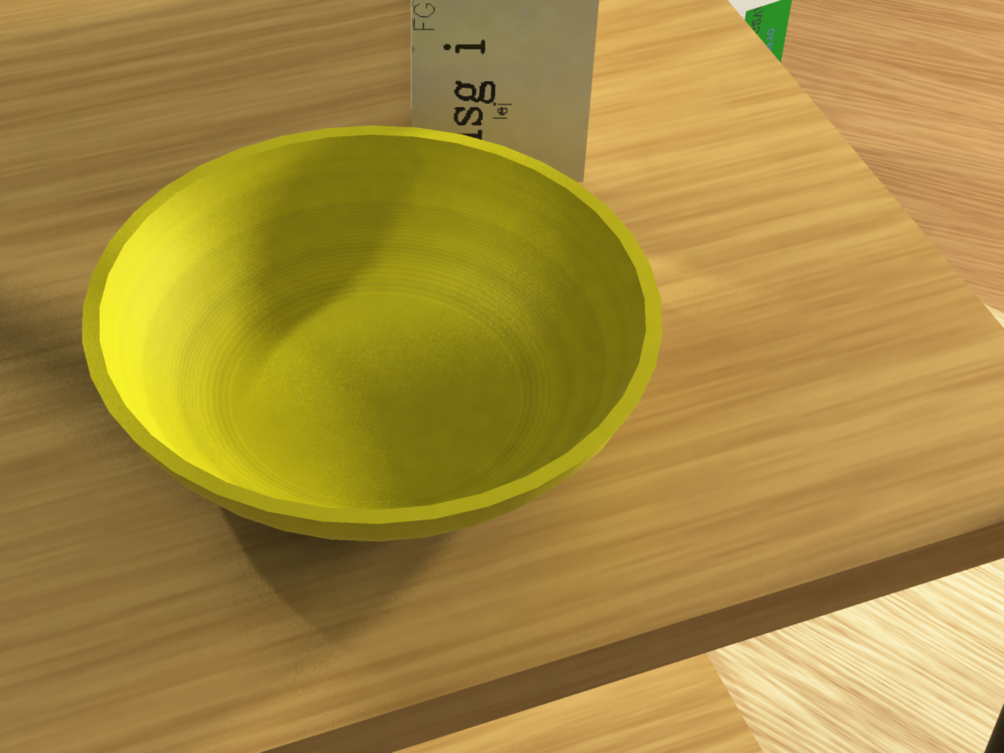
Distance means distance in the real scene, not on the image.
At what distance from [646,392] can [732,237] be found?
51 mm

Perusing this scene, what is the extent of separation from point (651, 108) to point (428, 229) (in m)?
0.078

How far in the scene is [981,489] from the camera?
1.124 feet

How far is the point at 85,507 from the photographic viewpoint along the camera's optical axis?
332mm

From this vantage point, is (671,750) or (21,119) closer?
(21,119)

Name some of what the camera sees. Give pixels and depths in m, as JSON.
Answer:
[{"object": "bowl", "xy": [372, 330], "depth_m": 0.361}]

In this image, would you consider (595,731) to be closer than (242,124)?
No

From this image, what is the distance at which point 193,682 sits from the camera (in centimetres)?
30.6

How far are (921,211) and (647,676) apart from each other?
27.8 cm

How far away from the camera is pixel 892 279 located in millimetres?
383

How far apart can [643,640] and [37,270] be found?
14.9 cm

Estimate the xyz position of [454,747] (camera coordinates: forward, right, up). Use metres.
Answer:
(0.551, -0.014, -0.112)

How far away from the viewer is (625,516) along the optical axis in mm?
335

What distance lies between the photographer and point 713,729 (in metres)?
0.559

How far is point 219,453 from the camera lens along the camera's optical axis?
33.3 centimetres

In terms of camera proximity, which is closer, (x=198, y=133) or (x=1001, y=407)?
(x=1001, y=407)

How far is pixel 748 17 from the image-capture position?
0.673 meters

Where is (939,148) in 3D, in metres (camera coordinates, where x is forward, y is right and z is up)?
(0.789, 0.188, 0.098)
